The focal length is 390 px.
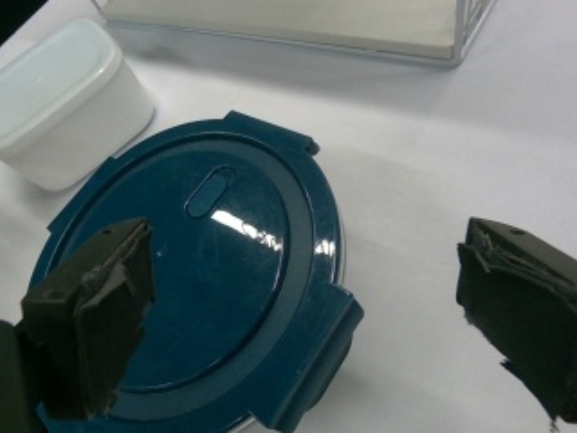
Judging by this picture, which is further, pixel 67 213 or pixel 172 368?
pixel 67 213

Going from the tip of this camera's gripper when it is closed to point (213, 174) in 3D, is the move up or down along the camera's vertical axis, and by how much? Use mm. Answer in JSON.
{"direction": "up", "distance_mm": 26}

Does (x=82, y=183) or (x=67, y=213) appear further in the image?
(x=82, y=183)

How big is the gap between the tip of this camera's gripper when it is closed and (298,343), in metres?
0.04

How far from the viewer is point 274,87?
299 millimetres

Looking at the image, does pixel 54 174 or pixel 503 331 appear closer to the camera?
pixel 503 331

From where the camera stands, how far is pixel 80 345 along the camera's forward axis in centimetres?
6.3

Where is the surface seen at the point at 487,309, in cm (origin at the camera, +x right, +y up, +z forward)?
(4.3, -2.0, 8.6)

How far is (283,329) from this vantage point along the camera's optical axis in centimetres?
13.1

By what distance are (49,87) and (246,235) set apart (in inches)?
8.89

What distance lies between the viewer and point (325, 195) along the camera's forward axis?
15.2cm

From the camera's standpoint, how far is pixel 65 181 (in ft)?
0.99

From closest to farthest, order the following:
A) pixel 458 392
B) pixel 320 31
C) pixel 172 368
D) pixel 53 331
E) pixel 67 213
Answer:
pixel 53 331 < pixel 172 368 < pixel 458 392 < pixel 67 213 < pixel 320 31

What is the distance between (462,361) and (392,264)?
0.179 ft

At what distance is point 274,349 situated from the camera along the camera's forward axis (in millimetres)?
128

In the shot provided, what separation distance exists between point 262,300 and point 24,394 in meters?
0.09

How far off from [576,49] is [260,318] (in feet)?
0.80

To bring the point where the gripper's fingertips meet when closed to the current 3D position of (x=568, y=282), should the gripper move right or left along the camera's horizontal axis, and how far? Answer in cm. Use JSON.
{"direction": "right", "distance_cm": 4.4}

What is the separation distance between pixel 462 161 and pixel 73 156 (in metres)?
0.27

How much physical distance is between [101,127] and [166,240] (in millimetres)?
173

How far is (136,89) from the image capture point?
29.8 centimetres

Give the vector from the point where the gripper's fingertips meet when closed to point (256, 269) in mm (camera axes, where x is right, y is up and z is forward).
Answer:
(-16, -13, 32)

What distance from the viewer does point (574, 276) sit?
2.74 inches

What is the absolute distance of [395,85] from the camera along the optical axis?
10.38 inches

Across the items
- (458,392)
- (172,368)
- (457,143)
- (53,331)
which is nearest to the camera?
(53,331)

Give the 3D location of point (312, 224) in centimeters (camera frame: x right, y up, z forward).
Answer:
(0.9, -0.3, 14.8)

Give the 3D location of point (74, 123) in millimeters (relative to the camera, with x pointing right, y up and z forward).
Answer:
(-155, 67, 276)
